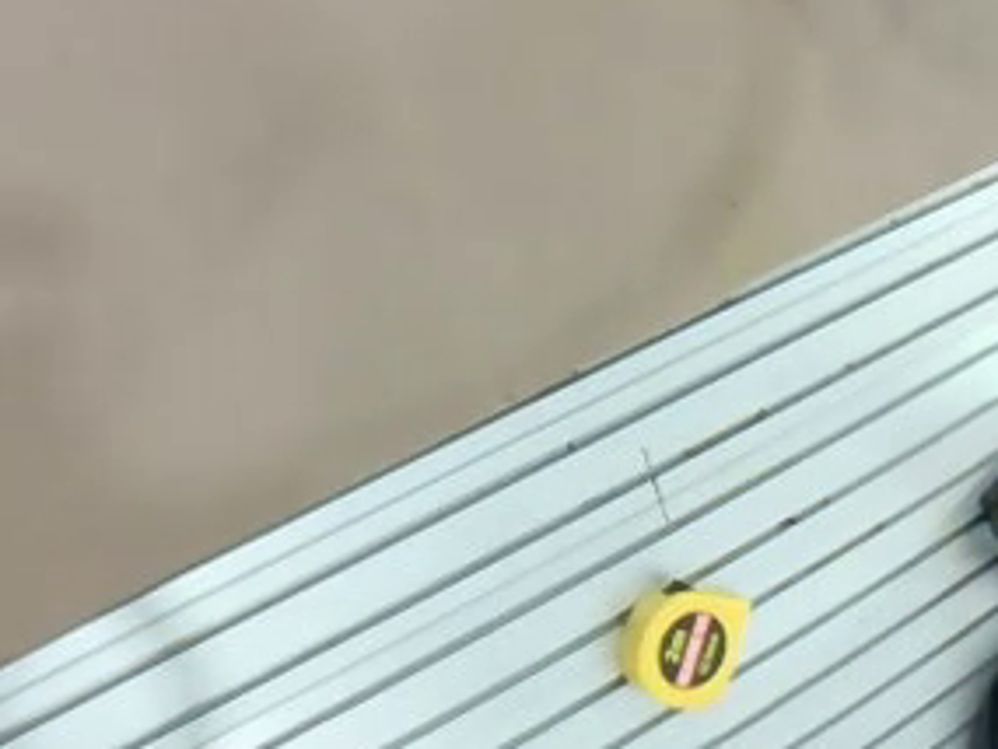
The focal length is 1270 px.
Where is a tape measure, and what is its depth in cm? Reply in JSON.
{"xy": [684, 635], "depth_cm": 60.6}
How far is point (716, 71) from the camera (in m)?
0.42
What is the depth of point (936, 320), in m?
0.65
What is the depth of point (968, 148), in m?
0.47
